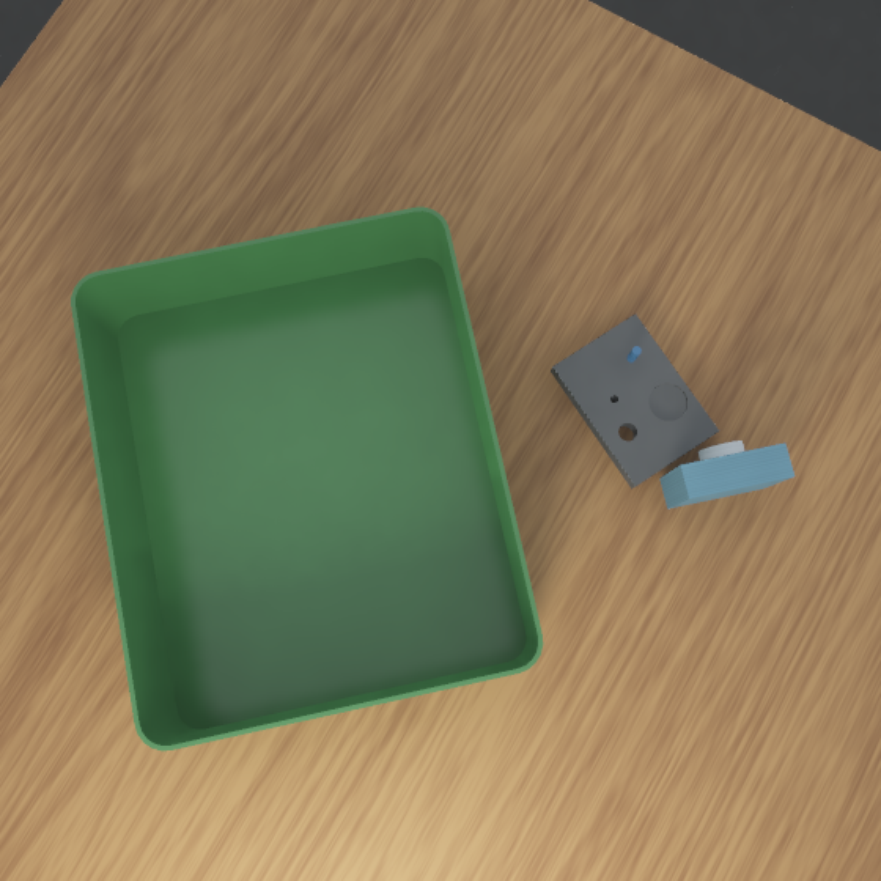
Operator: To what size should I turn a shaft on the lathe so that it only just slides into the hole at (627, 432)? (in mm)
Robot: 15 mm
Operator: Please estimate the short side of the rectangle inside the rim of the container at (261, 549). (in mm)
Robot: 282 mm
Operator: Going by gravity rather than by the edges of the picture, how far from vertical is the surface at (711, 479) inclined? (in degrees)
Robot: 90 deg
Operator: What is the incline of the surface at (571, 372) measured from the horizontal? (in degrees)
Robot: 0 deg
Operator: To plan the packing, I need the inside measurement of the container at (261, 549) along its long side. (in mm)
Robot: 347 mm
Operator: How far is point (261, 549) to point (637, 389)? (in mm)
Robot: 335 mm
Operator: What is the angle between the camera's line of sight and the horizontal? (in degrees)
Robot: 80 deg
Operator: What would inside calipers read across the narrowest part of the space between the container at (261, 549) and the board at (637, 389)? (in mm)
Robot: 66 mm
